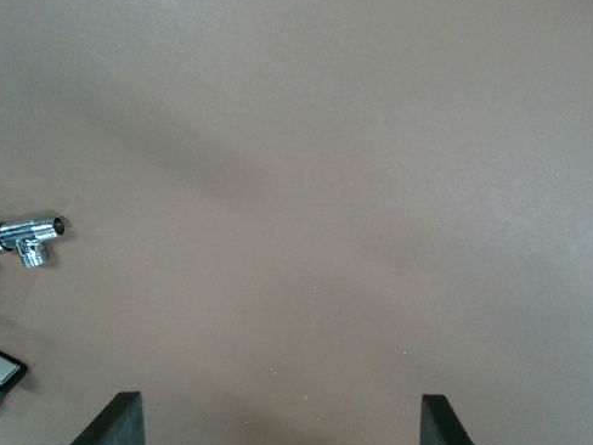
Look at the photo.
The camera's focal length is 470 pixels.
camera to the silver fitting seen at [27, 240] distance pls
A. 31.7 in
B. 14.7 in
B
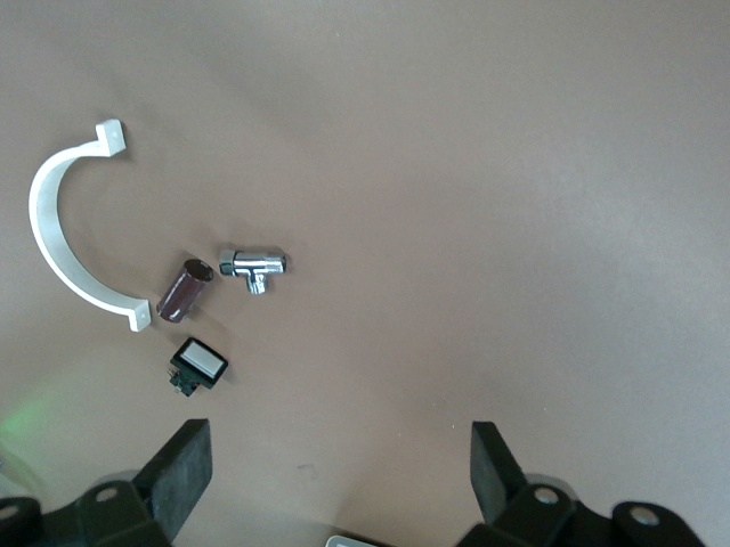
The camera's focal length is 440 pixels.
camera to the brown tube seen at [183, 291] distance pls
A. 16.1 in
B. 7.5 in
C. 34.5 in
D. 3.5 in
A
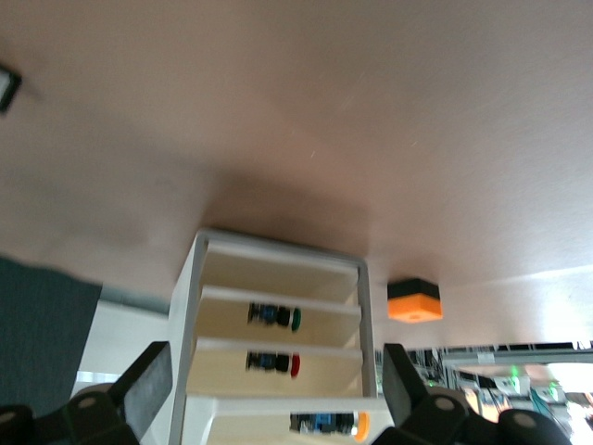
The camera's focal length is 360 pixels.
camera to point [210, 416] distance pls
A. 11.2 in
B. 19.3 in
A
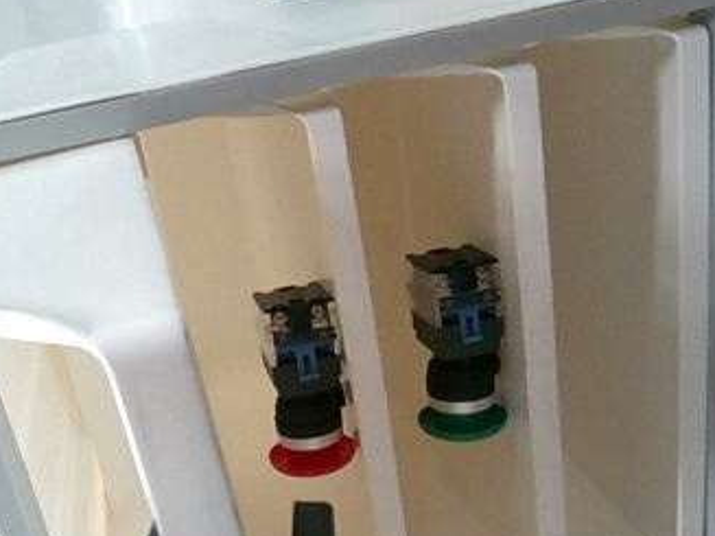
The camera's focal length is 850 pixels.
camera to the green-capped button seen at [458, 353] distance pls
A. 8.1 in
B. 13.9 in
B
